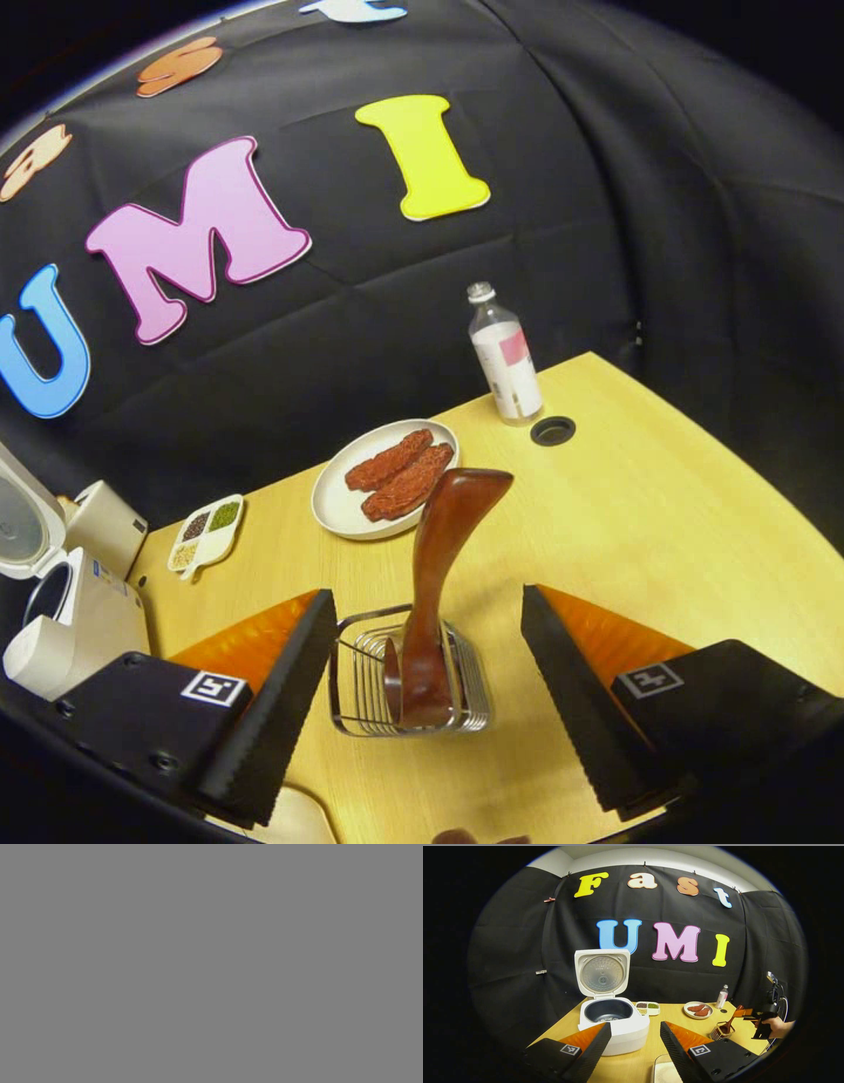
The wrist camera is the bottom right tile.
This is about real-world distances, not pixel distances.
Length of the straight line joining the spot at pixel (581, 994) and the spot at pixel (651, 894)?
Answer:
105 centimetres
How far away from the viewer does the spot at pixel (659, 1033) sit?
Answer:
41 centimetres
how far away is the spot at pixel (582, 991) from the camera in this shot
Answer:
47 centimetres
Depth ordering question: the spot at pixel (683, 1039) in front of the spot at pixel (581, 994) relative to the camera? (yes/no)
Answer:
Yes
Tell me the distance between the spot at pixel (659, 1033) and the spot at pixel (582, 991).
Answer:
41 centimetres
Distance of the spot at pixel (651, 894) from the lens?
Answer:
70 centimetres
